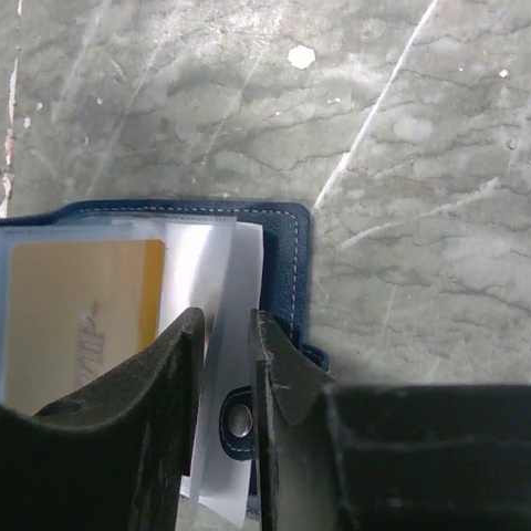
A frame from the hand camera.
**Question:** What lateral offset separates the gold card located at <84, 284> from the gripper's fingertips?
**Answer:** left 0.037 metres

**Question:** Need depth of the gold card located at <84, 284> from the camera.
**Answer:** 0.129 metres

